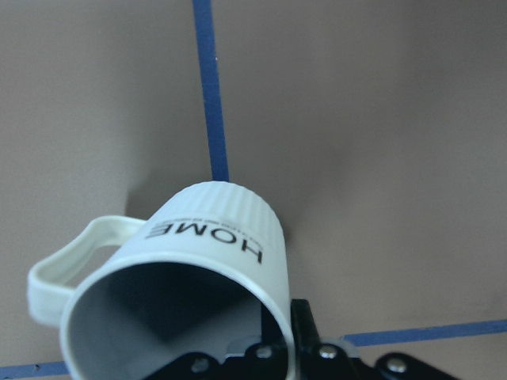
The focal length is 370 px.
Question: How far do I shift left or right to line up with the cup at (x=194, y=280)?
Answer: Roughly 5.0 centimeters to the left.

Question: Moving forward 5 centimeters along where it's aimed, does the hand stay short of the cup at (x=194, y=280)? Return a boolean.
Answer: True

